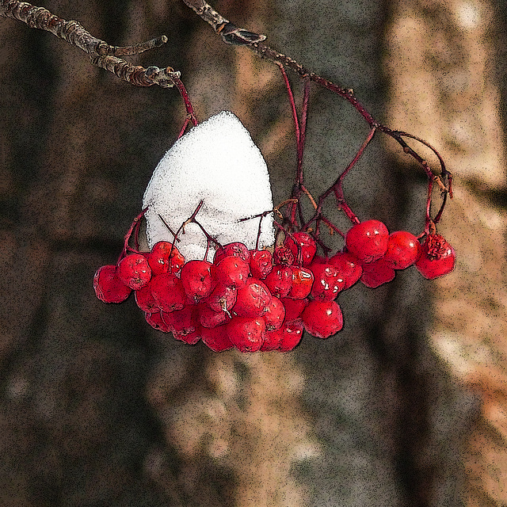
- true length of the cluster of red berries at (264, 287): 2.9 inches
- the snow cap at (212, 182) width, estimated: 1.2 inches
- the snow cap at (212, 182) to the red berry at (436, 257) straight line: 2.1 inches
